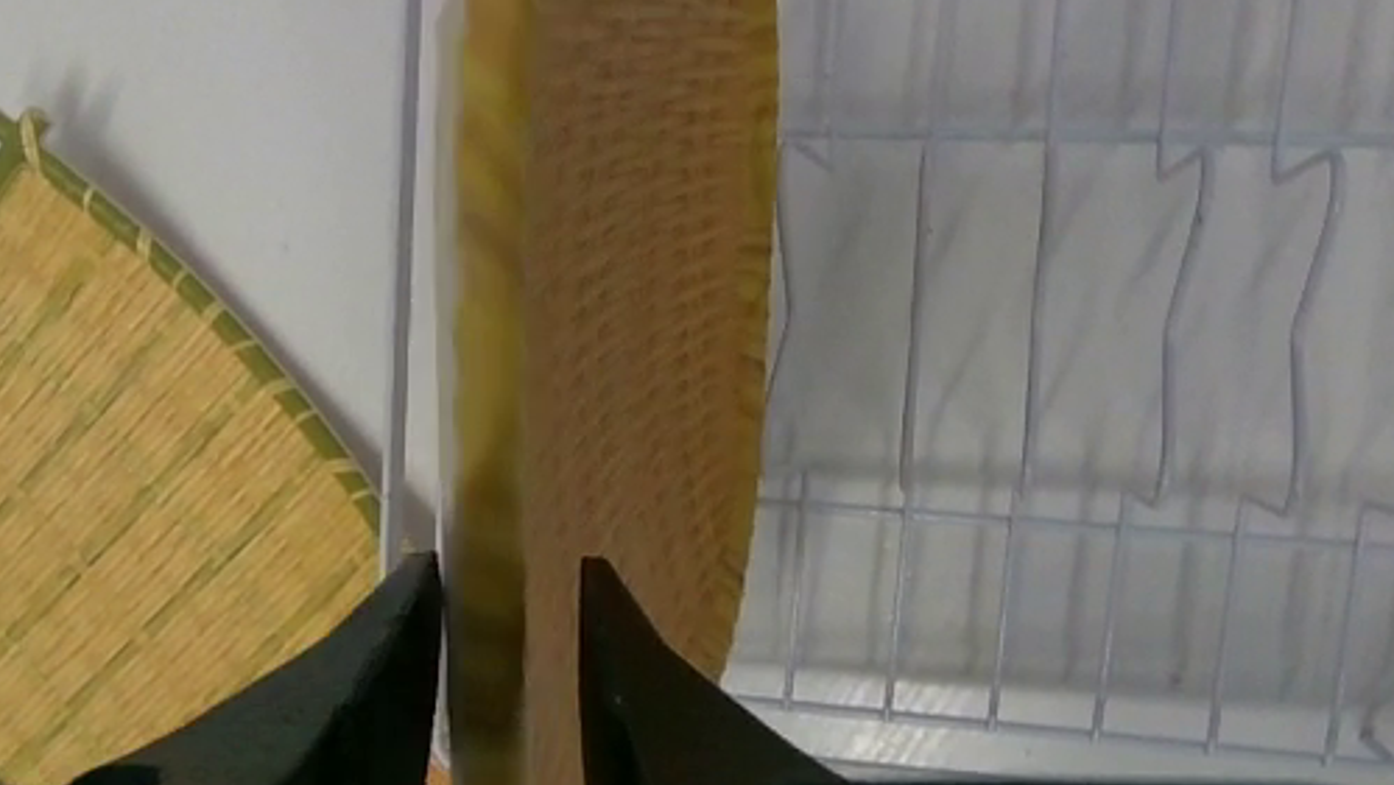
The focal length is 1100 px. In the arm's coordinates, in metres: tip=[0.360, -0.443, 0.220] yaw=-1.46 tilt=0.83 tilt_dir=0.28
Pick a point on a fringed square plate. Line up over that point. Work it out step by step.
Fringed square plate: at (26, 493)
Going straight down, the gripper lands at: (505, 572)
Offset right in the image ~ -0.219 m
Offset up in the image ~ -0.016 m, ignoring height (the point only appears above the landing spot because of the viewpoint)
Image right, in the arm's axes = (cos(yaw), sin(yaw)) = (cos(-1.46), sin(-1.46)) = (0.111, -0.994)
Image up, in the arm's axes = (-sin(yaw), cos(yaw)) = (0.994, 0.111)
Move = offset right * image right + offset up * image up = -0.219 * (0.111, -0.994) + (-0.016) * (0.994, 0.111) = (-0.040, 0.216) m
Goal = tip + move = (0.360, -0.443) + (-0.040, 0.216) = (0.320, -0.227) m
Distance to move = sqrt((-0.040)**2 + 0.216**2) = 0.220 m
Lined up before moving (within 0.02 m)? 0.220 >= 0.02, so no
